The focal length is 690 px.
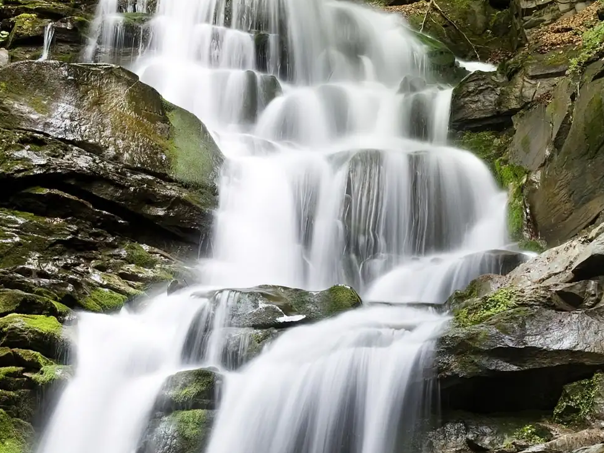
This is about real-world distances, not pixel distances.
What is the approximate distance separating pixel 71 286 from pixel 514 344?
6.16 meters

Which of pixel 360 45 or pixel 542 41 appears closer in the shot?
pixel 542 41

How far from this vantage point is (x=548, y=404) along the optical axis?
6.72 meters

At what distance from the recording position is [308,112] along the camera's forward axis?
49.5ft

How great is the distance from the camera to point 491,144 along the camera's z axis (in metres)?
13.2

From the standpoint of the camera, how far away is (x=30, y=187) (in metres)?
10.9

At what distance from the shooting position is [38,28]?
15.8 meters

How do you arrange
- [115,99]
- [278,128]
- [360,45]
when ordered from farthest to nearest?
[360,45] → [278,128] → [115,99]

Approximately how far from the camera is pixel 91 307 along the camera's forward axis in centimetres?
970

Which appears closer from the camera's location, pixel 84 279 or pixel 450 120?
pixel 84 279

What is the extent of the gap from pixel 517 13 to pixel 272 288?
9.99 m

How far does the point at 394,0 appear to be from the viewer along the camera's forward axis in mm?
19164

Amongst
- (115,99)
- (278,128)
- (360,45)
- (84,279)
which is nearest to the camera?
(84,279)

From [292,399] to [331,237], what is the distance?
4.80m

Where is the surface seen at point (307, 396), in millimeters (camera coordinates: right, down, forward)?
(76, 1874, 7593)

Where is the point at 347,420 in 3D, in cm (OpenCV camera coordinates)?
(49, 207, 729)

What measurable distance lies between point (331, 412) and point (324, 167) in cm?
632

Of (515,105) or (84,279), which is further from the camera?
(515,105)

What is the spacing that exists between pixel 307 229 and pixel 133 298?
3.42 metres

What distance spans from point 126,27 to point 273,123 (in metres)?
4.69

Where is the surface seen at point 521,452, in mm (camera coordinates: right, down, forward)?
(1885, 1945, 5763)

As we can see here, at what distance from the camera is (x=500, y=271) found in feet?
31.0

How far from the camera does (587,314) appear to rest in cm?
691
